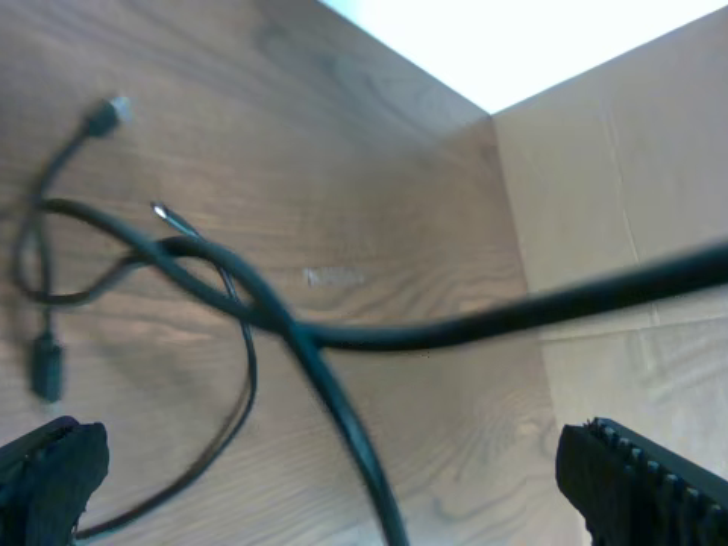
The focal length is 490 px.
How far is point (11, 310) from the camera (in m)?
0.25
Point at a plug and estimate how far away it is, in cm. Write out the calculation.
Location: (47, 351)
Endpoints: (47, 331), (47, 401)
Apparent size = 401 - 331 = 70 px
Physical size ≈ 3.6 cm
Distance from the camera = focal length * physical size / apparent size = 490 * 3.6 / 70 = 25.2 cm
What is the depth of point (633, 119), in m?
0.74
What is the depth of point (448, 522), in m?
0.50
